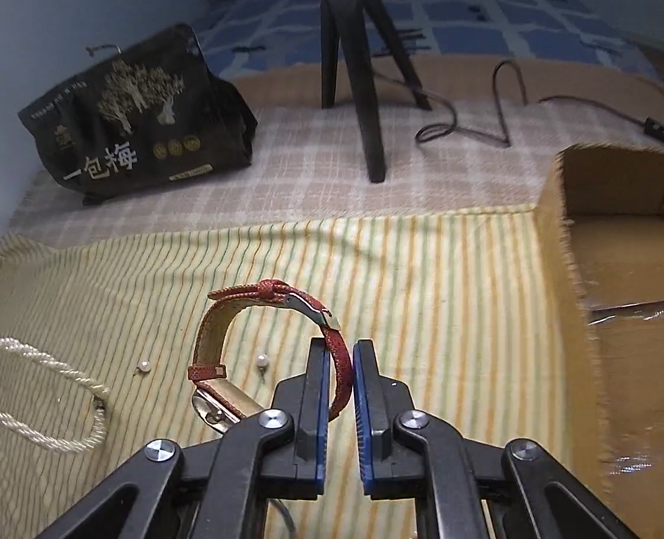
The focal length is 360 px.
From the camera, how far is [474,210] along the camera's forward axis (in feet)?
0.829

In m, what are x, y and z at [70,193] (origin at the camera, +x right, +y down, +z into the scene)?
(-0.352, -0.097, 0.389)

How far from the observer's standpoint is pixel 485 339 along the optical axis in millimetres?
202

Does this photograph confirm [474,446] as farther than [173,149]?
No

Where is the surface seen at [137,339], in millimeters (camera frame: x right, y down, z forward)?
(-151, 56, 252)

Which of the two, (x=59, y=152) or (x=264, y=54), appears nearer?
(x=59, y=152)

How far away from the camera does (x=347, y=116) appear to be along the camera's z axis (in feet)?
1.131

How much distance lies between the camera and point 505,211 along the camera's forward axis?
0.247 m

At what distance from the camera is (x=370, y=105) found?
266 mm

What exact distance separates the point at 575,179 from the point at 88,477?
0.409 metres

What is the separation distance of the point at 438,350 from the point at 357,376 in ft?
0.388

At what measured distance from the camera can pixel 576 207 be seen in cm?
21.8

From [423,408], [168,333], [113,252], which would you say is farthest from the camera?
[113,252]

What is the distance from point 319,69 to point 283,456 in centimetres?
44.9

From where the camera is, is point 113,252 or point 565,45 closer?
point 113,252

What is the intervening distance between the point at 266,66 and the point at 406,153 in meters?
0.301

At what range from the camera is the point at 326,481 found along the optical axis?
0.584 feet

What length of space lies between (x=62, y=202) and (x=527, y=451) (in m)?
0.528

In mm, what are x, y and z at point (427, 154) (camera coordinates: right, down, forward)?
(83, -98, 296)

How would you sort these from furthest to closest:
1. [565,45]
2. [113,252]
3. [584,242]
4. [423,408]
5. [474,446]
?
[565,45]
[113,252]
[584,242]
[423,408]
[474,446]

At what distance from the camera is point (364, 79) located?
25.3 cm

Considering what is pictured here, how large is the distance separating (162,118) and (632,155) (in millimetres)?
379

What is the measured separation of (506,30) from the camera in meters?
0.444
